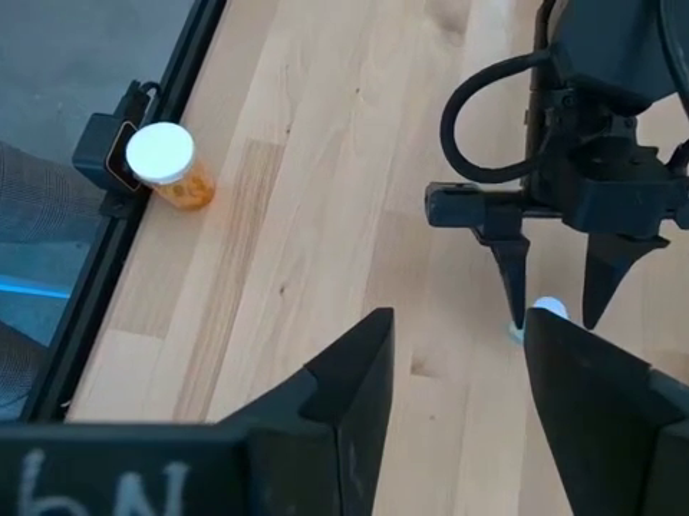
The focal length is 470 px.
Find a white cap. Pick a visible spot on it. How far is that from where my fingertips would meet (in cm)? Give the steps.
Where the fingertips would meet: at (453, 334), depth ~ 10.9 cm
White cap: at (160, 148), depth ~ 32.8 cm
Ahead = object depth - fingertip depth = 32.8 - 10.9 = 21.9 cm
Right of the fingertips ~ -18.6 cm
Down from the fingertips ~ -9.4 cm
Total distance = sqrt(ahead**2 + right**2 + down**2) = sqrt(21.9**2 + (-18.6)**2 + (-9.4)**2) = 30.2 cm
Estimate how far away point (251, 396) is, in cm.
34.7
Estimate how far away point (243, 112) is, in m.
0.420
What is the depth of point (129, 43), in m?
1.438
